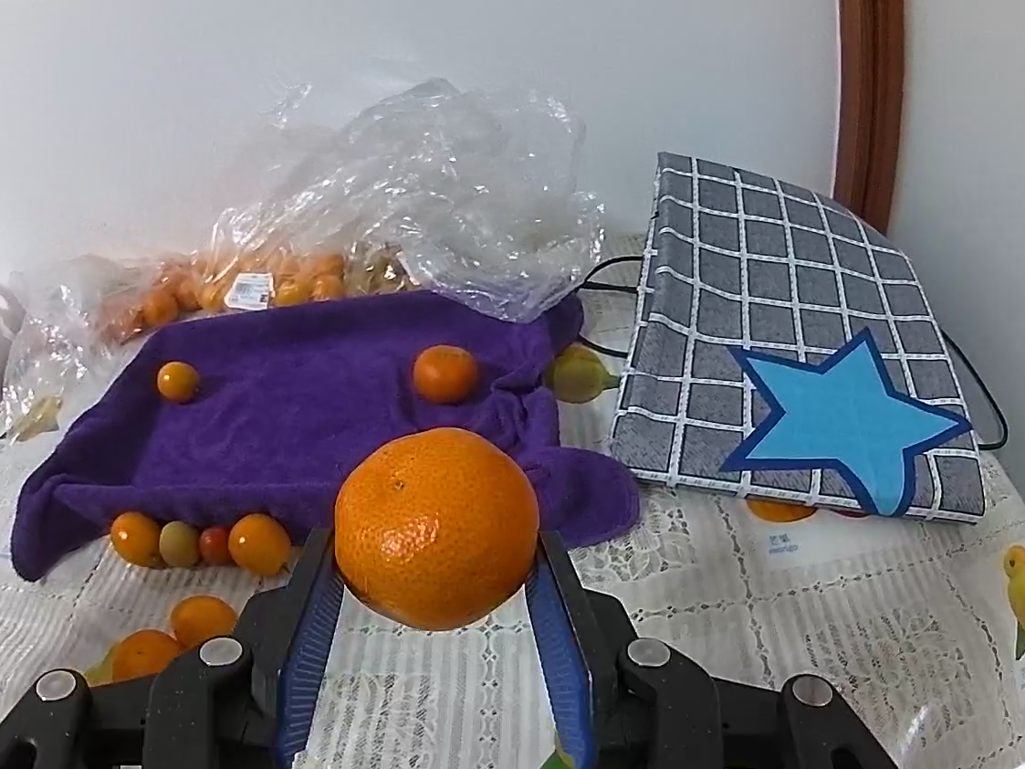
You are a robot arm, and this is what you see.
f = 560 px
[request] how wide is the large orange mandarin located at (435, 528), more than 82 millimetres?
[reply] no
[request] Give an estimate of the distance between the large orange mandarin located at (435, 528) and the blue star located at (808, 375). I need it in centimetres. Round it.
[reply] About 31 centimetres, straight-line.
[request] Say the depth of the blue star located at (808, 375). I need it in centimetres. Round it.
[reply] 30 centimetres, roughly.
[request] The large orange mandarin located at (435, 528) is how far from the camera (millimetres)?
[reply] Looks like 96 millimetres.
